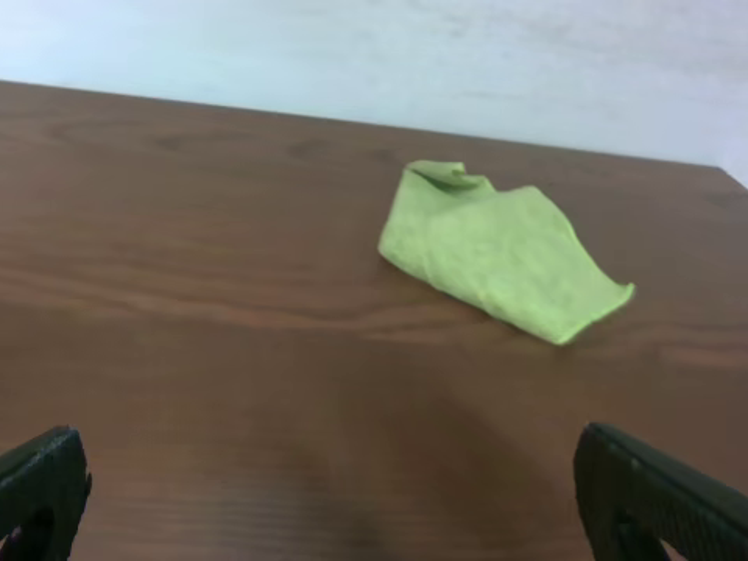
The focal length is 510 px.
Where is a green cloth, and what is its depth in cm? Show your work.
Pixel: (485, 240)
Edges: (396, 194), (621, 304)
Size in pixels = √((621 − 396)² + (304 − 194)²) = 250 px
Actual size ≈ 20.6 cm
Depth = focal length × actual size / size in pixels = 510 × 20.6 / 250 = 42.0 cm
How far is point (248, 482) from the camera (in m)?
0.258
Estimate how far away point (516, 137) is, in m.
0.633
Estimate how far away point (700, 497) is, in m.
0.066
